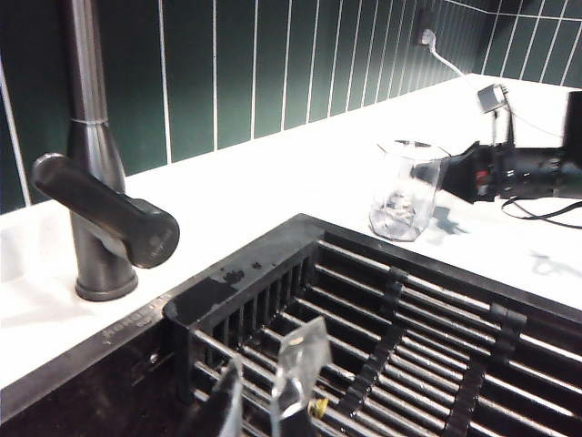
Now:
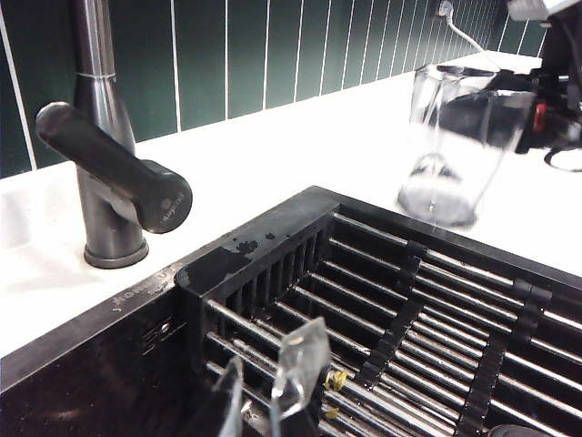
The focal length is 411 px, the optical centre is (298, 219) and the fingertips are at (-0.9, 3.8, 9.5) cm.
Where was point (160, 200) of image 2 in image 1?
[149, 238]
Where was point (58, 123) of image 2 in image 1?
[52, 172]
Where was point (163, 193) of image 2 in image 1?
[151, 231]
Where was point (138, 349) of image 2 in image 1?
[128, 379]
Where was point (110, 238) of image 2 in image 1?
[101, 272]
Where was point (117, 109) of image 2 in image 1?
[109, 151]
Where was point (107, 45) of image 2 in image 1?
[100, 93]
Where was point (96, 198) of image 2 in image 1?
[88, 235]
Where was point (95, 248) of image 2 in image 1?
[86, 282]
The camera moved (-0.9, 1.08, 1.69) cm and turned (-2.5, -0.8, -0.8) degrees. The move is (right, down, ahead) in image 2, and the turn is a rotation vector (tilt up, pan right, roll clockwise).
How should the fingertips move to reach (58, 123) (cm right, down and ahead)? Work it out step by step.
Same point in image 1: (52, 172)
Lens distortion: small
Corrected for the turn = (52, 172) rotated by (2.5, 0.8, 0.8) degrees = (59, 151)
Disparity in y = 151 - 123 = 28 px
Pixels from centre = 151 - 219 = -68 px
Depth = (focal length * move down - pixels from centre * move ahead) / disparity = (411 * 1.08 - (-68) * 1.69) / 28 = (443.88 - (-114.92)) / 28 = 558.8 / 28 = 20.0 cm
Right of the camera = (x - centre x) * depth / focal length = (58 - 298) * 20.0 / 411 = -11.7 cm
Down from the camera = (y - centre y) * depth / focal length = (123 - 219) * 20.0 / 411 = -4.7 cm
From the fingertips = (right, down, depth) - fingertips = (-11.7, -4.7, 20.0) - (-0.9, 3.8, 9.5) = (-10.8, -8.5, 10.5) cm
Would closing now pinch that exact spot? no
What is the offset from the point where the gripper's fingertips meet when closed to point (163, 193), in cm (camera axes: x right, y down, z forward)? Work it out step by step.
Same point in image 1: (151, 231)
Lens distortion: small
Corrected for the turn = (151, 231) rotated by (2.5, 0.8, 0.8) degrees = (157, 211)
Disparity in y = 211 - 193 = 18 px
Pixels from centre = 211 - 219 = -8 px
Depth = (focal length * move down - pixels from centre * move ahead) / disparity = (411 * 1.08 - (-8) * 1.69) / 18 = (443.88 - (-13.52)) / 18 = 457.4 / 18 = 25.4 cm
Right of the camera = (x - centre x) * depth / focal length = (163 - 298) * 25.4 / 411 = -8.3 cm
Down from the camera = (y - centre y) * depth / focal length = (193 - 219) * 25.4 / 411 = -1.6 cm
From the fingertips = (right, down, depth) - fingertips = (-8.3, -1.6, 25.4) - (-0.9, 3.8, 9.5) = (-7.4, -5.4, 15.9) cm
Would closing now pinch that exact spot? no
